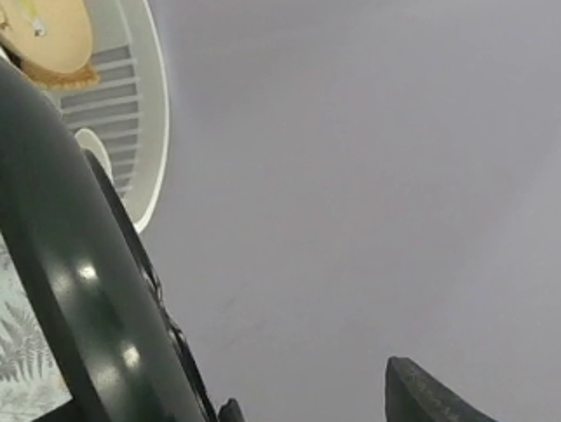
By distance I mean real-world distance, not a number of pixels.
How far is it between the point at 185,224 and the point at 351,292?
216 millimetres

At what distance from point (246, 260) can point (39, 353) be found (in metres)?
0.259

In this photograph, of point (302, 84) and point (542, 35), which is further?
point (302, 84)

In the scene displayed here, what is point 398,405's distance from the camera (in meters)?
0.132

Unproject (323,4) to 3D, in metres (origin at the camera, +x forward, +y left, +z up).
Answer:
(0.787, -0.048, 0.228)

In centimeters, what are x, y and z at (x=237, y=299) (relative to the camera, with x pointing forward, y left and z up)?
(82.0, 5.1, -10.7)

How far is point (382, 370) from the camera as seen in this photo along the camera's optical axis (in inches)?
30.74

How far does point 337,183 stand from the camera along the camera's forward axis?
78.9 cm

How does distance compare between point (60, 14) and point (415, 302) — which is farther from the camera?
point (415, 302)

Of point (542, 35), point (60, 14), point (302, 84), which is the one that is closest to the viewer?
point (60, 14)

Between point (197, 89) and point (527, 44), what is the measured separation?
368 mm

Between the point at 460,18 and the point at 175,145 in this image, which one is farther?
the point at 175,145

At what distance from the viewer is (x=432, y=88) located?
761 millimetres

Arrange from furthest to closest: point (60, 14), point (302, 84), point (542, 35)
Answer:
point (302, 84) > point (542, 35) > point (60, 14)

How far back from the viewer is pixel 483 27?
2.450 feet

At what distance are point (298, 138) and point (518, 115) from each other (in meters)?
0.240

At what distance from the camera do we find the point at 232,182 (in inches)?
32.20

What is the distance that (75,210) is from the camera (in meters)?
0.107

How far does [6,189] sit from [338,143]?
0.702 metres

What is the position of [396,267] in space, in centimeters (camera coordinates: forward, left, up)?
(77.5, -13.2, -6.5)

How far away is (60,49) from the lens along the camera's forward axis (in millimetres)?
643

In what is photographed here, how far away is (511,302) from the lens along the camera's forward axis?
2.443 feet

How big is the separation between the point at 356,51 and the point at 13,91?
702 millimetres
